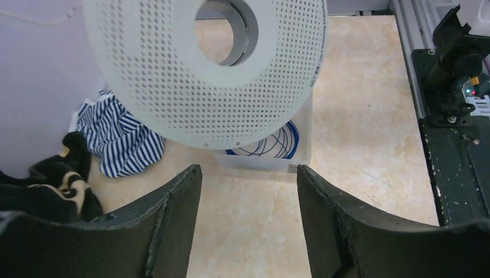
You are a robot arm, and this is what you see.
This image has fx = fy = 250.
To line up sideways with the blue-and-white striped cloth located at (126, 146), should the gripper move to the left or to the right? left
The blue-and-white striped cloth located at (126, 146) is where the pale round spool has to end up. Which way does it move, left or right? left
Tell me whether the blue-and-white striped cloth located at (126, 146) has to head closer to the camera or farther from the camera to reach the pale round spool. closer
